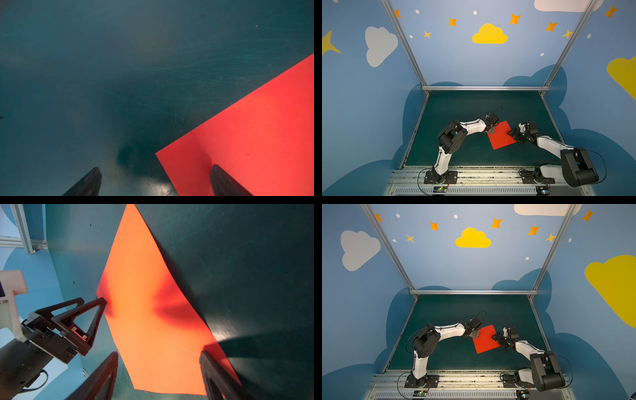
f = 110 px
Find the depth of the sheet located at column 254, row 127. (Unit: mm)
I'd say 91 mm.
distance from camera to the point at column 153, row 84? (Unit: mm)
The point at column 153, row 84 sits about 105 mm away.
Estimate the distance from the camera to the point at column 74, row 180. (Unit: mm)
Approximately 118 mm.
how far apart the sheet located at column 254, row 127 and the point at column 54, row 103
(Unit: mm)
Estimated: 199 mm.
